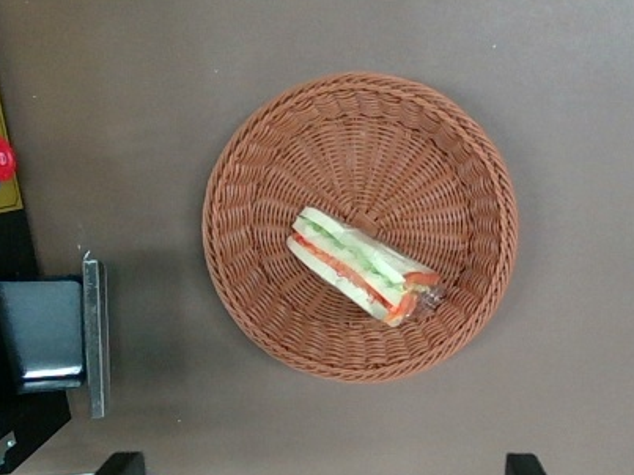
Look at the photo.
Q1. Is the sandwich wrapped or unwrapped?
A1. It is wrapped in clear plastic.

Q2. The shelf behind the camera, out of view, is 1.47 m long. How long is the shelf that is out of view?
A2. 1.47 m

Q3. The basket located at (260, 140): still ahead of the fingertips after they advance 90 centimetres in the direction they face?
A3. no

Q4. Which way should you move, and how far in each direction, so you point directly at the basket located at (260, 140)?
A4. Adjust 9.2 centimetres left and 10.1 centimetres up.

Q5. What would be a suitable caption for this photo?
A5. A wrapped sandwich lies in a round brown basket on a plain grey surface.

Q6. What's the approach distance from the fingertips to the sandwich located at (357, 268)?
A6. Around 37.5 centimetres to go.

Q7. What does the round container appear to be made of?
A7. It appears to be made of woven wicker or a wicker-like material.

